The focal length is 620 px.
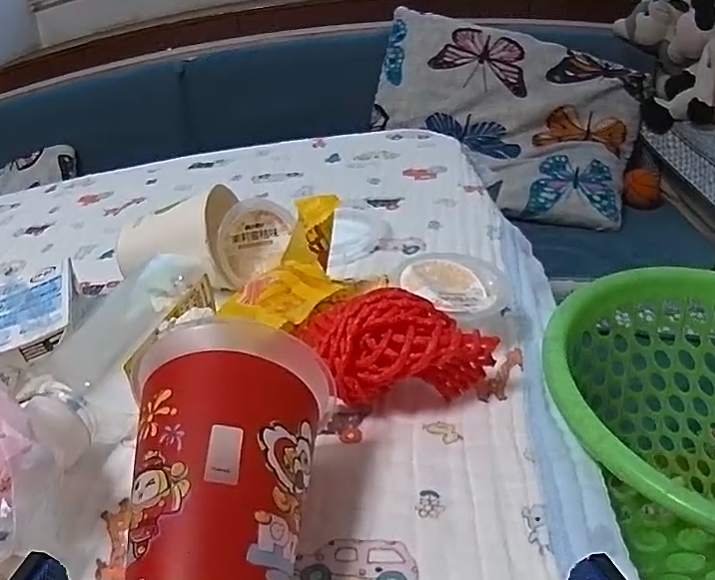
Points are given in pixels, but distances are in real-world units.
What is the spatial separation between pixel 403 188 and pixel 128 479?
38.5 cm

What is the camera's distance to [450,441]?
0.290 meters

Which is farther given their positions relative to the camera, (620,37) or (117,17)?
(117,17)

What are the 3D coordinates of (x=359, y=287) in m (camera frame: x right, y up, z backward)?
(0.002, 0.002, -0.384)

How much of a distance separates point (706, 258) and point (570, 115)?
42.4 centimetres

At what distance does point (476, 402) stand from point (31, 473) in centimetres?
21.7

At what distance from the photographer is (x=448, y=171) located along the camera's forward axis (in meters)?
0.600

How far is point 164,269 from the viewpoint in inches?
15.54

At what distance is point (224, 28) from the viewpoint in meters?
1.609

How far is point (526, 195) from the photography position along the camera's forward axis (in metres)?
1.180

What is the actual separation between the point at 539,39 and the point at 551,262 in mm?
607

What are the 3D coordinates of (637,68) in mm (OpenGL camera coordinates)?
(665, 547, -1300)

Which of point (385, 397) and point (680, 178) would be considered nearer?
point (385, 397)

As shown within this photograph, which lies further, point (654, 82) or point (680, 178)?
point (654, 82)

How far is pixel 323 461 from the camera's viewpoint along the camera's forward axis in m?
0.285

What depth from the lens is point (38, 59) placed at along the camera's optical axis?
1.635 m

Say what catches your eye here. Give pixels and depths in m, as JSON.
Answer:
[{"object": "table", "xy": [411, 541], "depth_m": 0.240}, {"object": "red cup", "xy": [212, 501], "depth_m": 0.189}]

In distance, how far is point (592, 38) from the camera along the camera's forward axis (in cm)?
132.4
